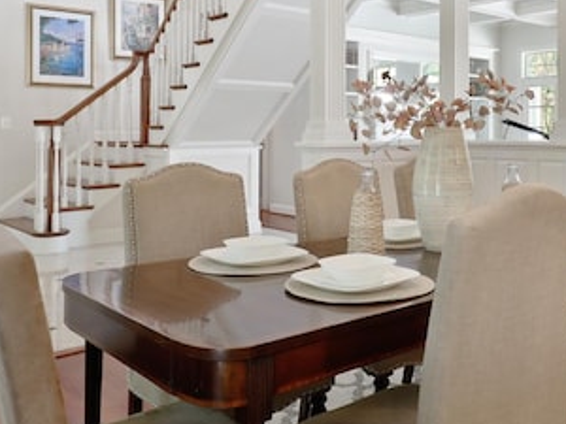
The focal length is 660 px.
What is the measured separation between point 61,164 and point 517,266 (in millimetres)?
5478

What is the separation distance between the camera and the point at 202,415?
1583mm

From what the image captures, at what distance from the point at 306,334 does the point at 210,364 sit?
0.18 meters

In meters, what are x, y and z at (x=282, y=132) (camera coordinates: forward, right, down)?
(8.63, 0.01, -1.04)

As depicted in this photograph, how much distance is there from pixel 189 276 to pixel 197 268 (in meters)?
0.05

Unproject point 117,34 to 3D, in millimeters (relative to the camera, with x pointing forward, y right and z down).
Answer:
(7387, -1736, -1925)

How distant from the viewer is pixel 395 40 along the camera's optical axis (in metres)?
8.67

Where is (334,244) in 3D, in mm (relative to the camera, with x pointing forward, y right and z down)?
(2308, 186, 110)

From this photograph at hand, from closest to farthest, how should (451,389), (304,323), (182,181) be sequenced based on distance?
(451,389) < (304,323) < (182,181)

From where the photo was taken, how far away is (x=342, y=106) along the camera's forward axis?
14.3 feet

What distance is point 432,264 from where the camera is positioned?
1.90m

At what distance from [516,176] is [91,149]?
513 centimetres

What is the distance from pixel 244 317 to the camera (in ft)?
4.70

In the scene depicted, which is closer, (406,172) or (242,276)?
(242,276)

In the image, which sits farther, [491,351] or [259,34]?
[259,34]

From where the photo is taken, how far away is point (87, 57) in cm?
726

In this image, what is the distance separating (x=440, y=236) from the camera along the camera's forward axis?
203cm

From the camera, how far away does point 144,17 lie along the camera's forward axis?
24.7ft

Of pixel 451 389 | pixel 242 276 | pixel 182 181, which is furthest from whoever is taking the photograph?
pixel 182 181

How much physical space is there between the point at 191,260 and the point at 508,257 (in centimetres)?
108

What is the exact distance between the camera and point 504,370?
1.18m

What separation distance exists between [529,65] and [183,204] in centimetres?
864

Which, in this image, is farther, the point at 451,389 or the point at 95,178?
the point at 95,178
